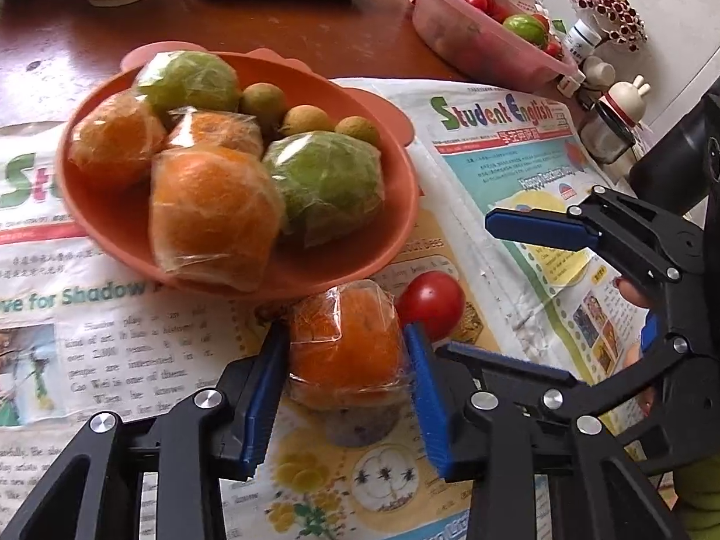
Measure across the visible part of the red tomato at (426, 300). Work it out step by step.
Real size ≈ 2.6 cm
Opposite edges: (407, 286), (458, 324)
Apparent size = sqrt((458 - 407)^2 + (324 - 286)^2) = 64 px
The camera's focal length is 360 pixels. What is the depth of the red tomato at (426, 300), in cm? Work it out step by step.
Depth = focal length * real size / apparent size = 360 * 2.6 / 64 = 14.6 cm
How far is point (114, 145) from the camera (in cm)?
10.4
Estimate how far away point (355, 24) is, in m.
0.301
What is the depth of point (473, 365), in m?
0.123
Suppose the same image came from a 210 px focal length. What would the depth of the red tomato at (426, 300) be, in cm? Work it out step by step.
Depth = focal length * real size / apparent size = 210 * 2.6 / 64 = 8.5 cm
